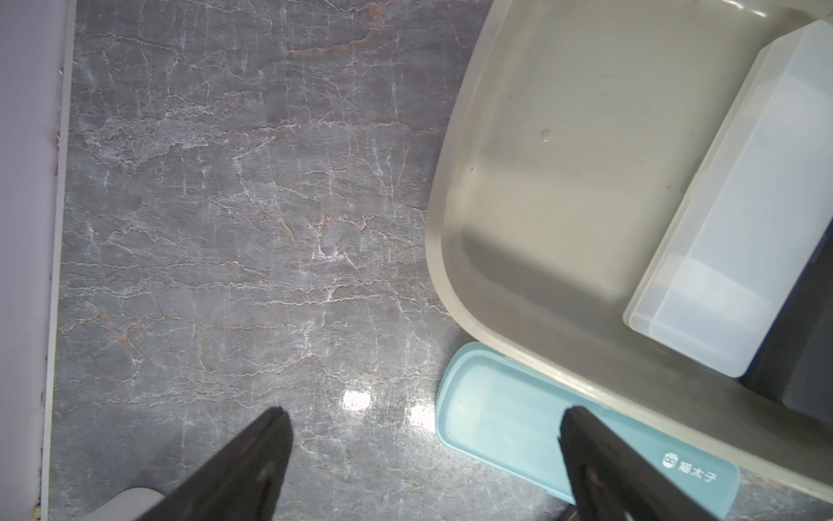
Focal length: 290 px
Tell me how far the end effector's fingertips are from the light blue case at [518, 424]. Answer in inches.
Distance is 5.9 inches.
